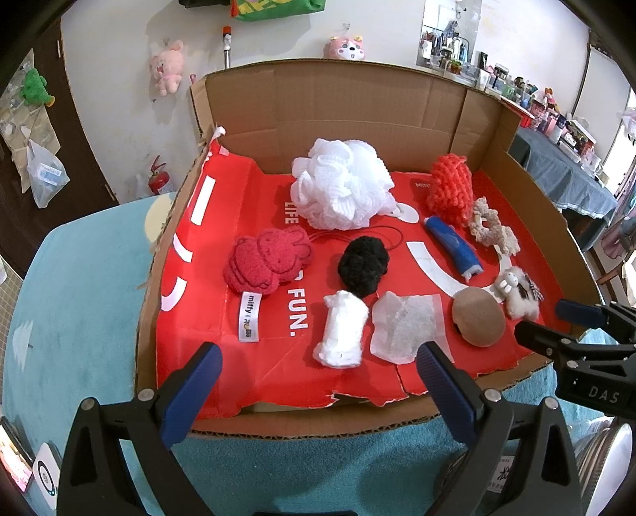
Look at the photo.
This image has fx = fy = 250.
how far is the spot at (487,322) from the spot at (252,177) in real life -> approx 26.8 centimetres
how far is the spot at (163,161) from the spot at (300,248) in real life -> approx 133.0 centimetres
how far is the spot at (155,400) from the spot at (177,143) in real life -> approx 133.3 centimetres
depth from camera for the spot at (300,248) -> Maybe 18.3 centimetres.
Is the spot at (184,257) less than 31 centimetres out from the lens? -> yes
